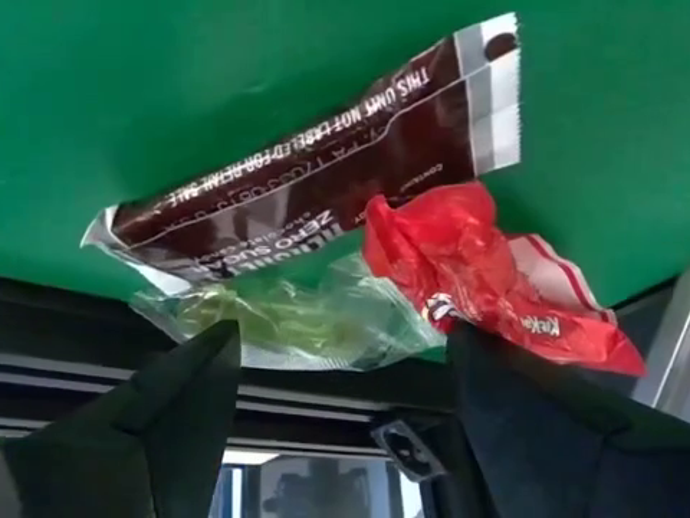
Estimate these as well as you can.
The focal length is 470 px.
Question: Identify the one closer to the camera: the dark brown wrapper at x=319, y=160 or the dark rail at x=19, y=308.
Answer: The dark brown wrapper is in front.

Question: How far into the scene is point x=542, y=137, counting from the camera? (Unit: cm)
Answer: Its depth is about 8.3 cm.

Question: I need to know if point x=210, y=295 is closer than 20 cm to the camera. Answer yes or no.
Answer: Yes.

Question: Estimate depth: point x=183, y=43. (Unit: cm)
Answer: I'd estimate 6.0 cm.

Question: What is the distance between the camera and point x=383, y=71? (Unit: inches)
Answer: About 2.7 in from the camera.

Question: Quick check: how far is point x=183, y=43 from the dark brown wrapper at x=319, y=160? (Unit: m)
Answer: The distance is about 0.025 m.

